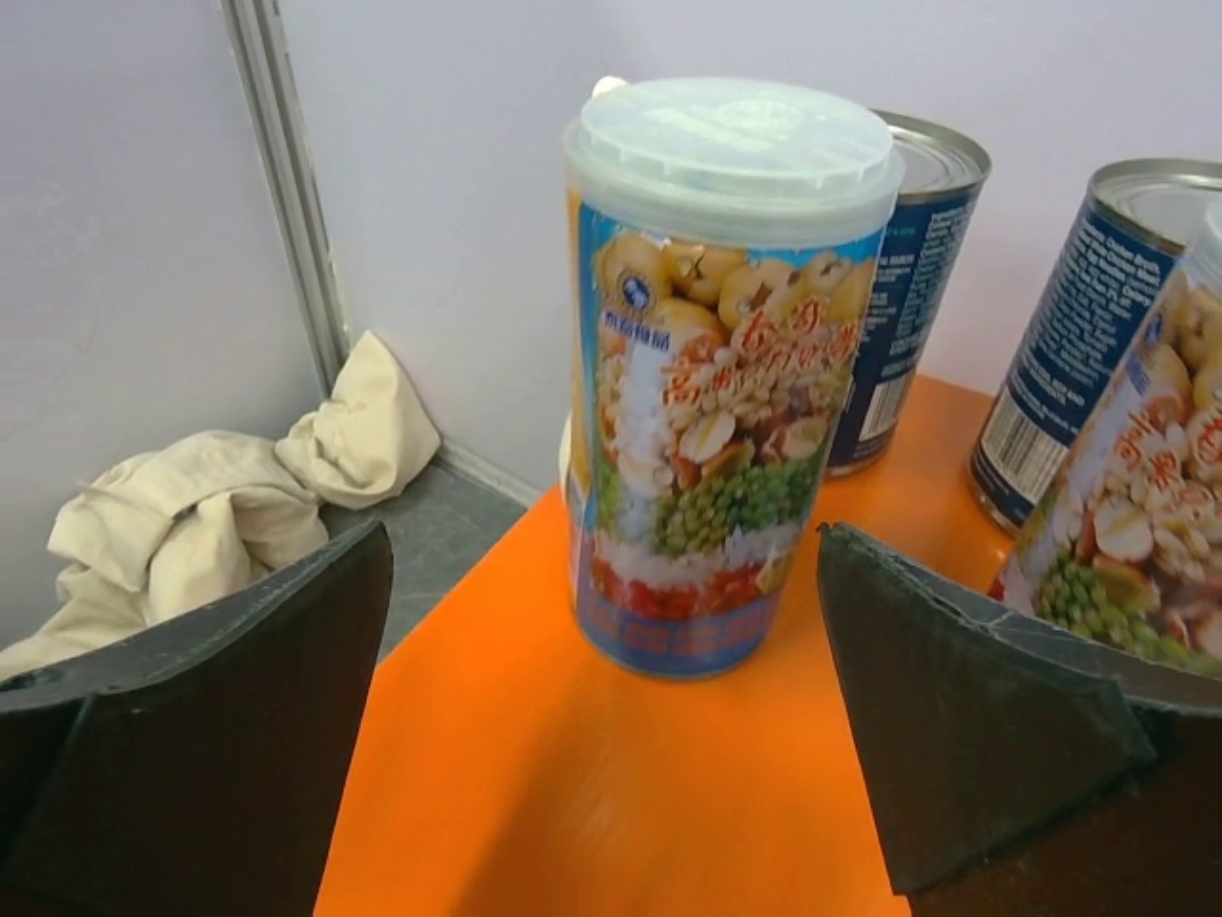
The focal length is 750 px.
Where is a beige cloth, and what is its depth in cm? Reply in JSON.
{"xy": [193, 520], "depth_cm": 57.0}
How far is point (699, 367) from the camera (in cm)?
14.3
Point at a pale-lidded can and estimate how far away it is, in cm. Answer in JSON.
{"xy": [732, 201], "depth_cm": 12.4}
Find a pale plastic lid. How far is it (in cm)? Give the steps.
Pixel: (753, 163)
Edges: (566, 149), (901, 175)
Apparent size = √((901 − 566)² + (175 − 149)²) = 336 px
Actual size ≈ 6.1 cm
Depth = focal length × actual size ÷ apparent size = 750 × 6.1 ÷ 336 = 13.6 cm
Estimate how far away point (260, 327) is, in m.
0.764
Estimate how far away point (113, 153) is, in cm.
58.6
